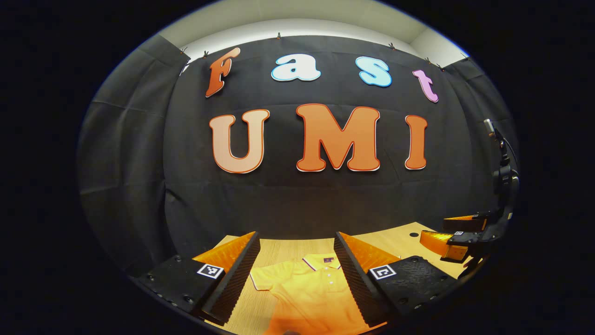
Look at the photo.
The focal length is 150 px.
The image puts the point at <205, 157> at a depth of 666 mm.
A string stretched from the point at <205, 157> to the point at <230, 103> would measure 340 mm.
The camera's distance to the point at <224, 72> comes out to 613 mm.
